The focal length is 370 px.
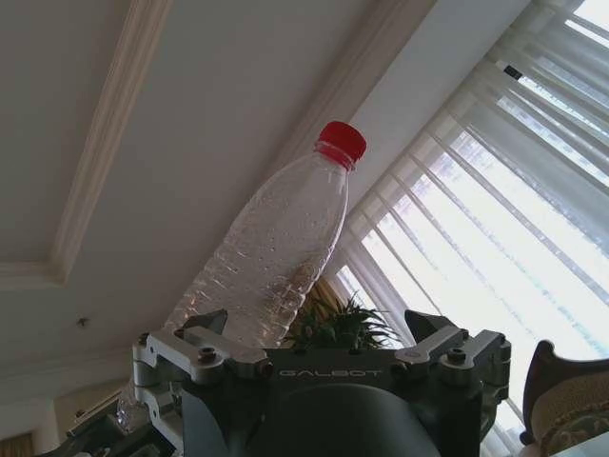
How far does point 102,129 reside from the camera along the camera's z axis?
1.641m

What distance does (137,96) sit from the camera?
1503 mm

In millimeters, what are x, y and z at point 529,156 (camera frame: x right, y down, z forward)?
(1297, -421, 2095)

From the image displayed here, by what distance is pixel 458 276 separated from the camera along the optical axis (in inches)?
92.12

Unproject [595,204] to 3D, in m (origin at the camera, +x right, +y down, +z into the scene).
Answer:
(1.503, -0.136, 1.884)

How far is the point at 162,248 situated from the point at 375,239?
148.9 cm

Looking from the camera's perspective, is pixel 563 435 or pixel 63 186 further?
pixel 63 186

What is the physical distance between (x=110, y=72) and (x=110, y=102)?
0.118 m

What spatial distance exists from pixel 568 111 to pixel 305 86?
142.2cm

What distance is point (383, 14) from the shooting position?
174.0 centimetres

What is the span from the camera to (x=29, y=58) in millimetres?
1375

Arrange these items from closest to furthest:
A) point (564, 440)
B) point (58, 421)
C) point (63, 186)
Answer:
1. point (564, 440)
2. point (63, 186)
3. point (58, 421)

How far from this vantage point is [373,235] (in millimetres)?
2787

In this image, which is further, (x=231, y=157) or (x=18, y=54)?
(x=231, y=157)

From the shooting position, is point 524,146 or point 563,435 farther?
point 524,146

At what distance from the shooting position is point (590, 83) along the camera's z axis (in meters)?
1.933

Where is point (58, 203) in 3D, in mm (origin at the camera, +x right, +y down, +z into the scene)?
(-1251, -143, 1911)

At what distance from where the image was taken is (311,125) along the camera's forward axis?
6.705 feet

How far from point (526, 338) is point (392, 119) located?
1.437 m

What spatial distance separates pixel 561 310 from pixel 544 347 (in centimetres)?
56.2

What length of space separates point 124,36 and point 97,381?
2.511m

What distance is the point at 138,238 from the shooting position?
84.33 inches

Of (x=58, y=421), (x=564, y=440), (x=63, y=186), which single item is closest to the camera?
(x=564, y=440)
